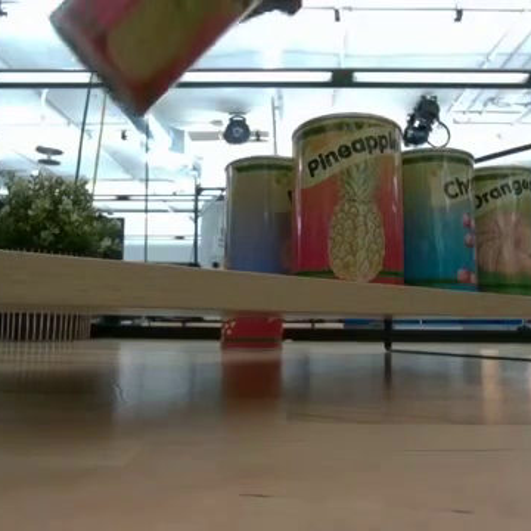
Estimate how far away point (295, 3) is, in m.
0.343
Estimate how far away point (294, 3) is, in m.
0.340
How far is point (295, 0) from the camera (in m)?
0.339
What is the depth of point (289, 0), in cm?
34.1
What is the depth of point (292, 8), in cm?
34.7
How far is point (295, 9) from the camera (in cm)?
35.1
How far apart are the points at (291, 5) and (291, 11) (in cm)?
0.8
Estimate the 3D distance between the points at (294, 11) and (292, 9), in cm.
0.1
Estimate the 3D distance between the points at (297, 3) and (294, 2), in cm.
0.7
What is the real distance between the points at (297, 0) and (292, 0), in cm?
0.5
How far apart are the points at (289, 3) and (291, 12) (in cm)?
1.0
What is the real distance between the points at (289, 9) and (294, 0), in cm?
1.6
